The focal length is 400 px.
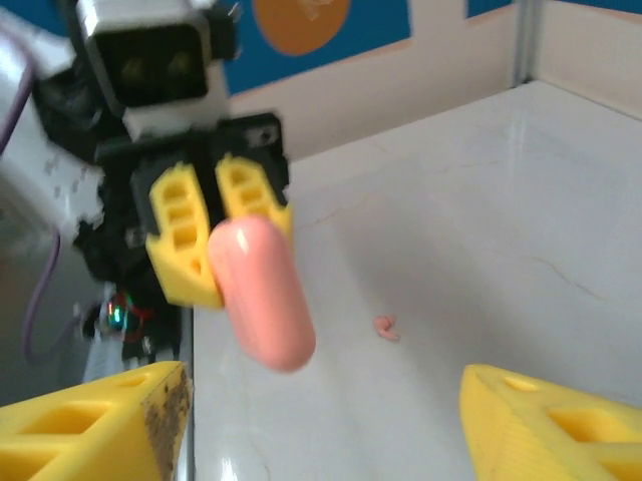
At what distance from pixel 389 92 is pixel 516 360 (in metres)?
0.581

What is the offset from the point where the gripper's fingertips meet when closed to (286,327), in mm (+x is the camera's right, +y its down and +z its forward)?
(-12, -4, 39)

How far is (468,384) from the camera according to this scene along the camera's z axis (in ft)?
0.293

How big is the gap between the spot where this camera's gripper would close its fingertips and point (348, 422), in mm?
291

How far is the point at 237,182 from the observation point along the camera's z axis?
186 millimetres

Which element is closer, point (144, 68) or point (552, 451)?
point (552, 451)

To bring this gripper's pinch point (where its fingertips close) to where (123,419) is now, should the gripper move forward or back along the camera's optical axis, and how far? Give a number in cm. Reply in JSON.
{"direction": "back", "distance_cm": 2.8}

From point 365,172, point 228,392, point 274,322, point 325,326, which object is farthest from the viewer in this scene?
point 365,172

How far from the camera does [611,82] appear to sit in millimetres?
642

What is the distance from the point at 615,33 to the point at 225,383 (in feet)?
2.490

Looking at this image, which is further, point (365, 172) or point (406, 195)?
point (365, 172)

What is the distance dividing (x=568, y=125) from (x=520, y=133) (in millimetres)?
72

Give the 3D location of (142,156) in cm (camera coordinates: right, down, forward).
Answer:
(-8.4, -4.0, 18.8)

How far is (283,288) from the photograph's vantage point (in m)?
0.133

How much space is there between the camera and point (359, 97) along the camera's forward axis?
76.6 cm

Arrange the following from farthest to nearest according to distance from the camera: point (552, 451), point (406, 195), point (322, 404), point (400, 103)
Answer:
point (400, 103) → point (406, 195) → point (322, 404) → point (552, 451)

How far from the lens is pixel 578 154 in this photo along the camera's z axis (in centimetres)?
56.1

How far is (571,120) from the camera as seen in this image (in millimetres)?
631

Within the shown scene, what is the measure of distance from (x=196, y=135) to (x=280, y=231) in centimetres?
9.1

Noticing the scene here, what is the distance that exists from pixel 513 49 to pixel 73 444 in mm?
946

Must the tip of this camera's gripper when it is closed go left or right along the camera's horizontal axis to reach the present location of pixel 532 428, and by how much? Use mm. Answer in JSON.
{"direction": "right", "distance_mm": 33}

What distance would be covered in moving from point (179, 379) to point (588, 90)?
33.08 inches

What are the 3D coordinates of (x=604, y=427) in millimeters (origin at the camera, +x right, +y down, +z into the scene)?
(49, 32, 68)

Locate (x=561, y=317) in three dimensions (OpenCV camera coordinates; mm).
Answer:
(236, 75, 381)

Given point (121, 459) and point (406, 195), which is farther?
point (406, 195)

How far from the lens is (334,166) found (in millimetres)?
690

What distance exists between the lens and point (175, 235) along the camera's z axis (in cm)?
16.1
